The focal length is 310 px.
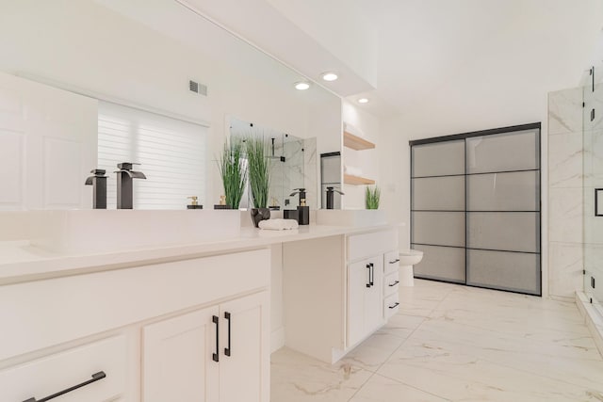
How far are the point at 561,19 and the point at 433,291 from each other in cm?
325

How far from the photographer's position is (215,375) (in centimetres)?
106

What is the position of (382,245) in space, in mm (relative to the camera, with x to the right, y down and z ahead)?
(616, 335, 2314)

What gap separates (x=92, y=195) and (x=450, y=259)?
4.00 meters

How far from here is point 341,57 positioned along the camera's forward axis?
6.87 feet

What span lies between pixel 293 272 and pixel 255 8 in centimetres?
164

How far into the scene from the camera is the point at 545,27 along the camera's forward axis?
11.0 ft

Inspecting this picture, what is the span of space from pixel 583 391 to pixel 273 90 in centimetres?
247

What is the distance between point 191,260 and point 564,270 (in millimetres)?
3929

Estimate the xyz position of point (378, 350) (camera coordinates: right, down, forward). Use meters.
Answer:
(0.54, 1.06, 2.17)

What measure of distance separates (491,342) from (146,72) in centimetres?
278

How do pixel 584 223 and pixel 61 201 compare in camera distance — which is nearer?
pixel 61 201

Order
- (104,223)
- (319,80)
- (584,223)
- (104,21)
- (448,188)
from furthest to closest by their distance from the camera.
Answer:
(448,188) → (584,223) → (319,80) → (104,21) → (104,223)

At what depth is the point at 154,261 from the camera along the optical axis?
0.91 metres

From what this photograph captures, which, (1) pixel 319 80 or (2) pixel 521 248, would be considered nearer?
(1) pixel 319 80

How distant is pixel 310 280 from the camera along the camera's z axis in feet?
6.88

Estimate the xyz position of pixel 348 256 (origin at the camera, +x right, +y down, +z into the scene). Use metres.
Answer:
(0.29, 0.35, 1.92)

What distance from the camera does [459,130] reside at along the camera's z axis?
3.91 metres

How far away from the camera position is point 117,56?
114cm

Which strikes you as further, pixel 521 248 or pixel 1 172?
pixel 521 248

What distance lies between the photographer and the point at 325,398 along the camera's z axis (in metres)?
1.62

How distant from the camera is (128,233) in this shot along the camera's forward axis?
0.94 m

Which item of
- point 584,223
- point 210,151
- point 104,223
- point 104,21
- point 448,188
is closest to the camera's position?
point 104,223
